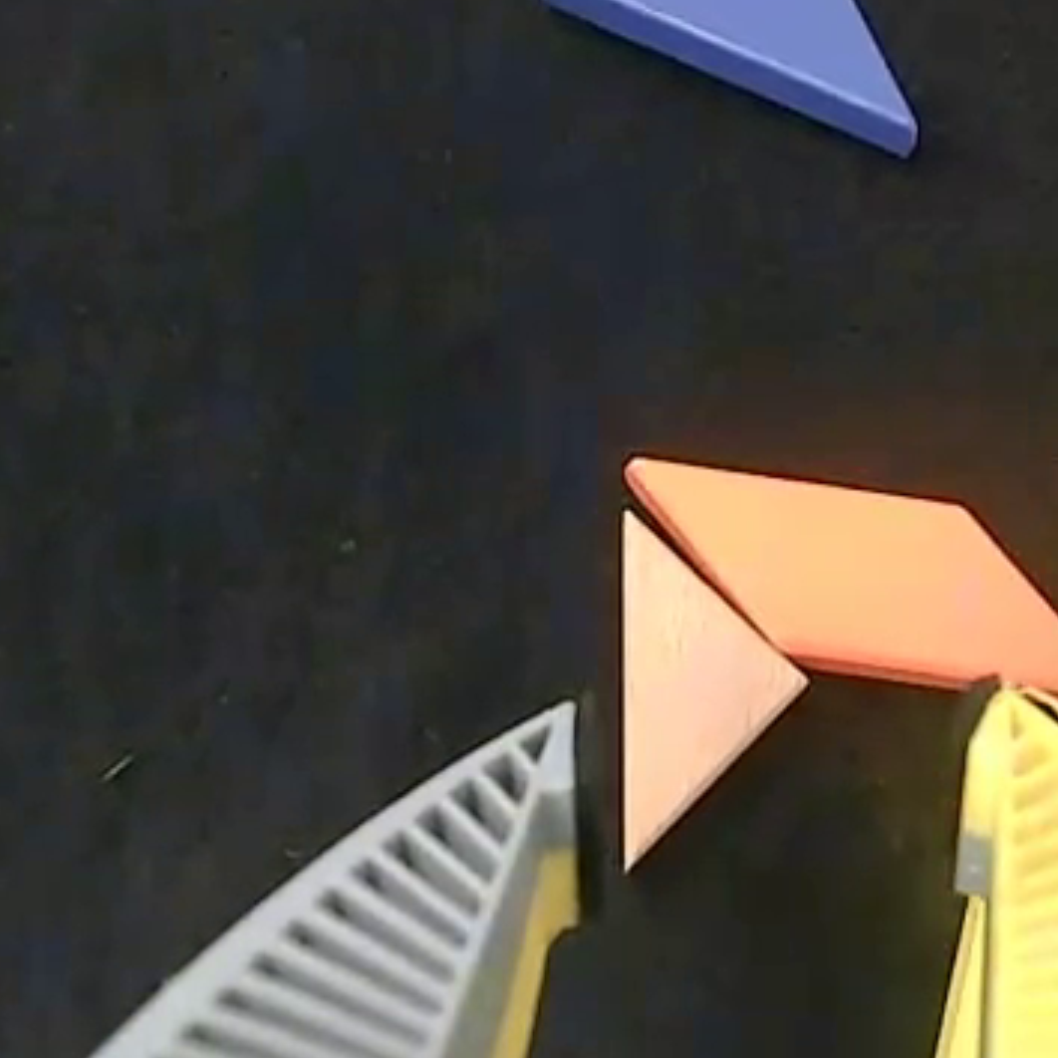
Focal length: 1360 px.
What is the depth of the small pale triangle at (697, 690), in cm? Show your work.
True span ~ 2.4 cm
Opposite edges: (623, 690), (802, 690)
Span in pixels = 802 - 623 = 179 px
Distance from the camera = focal length * true span / span in pixels = 1360 * 2.4 / 179 = 18.2 cm
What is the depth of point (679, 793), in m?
0.18
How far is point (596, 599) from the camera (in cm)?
18.9
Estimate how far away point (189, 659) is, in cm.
18.2
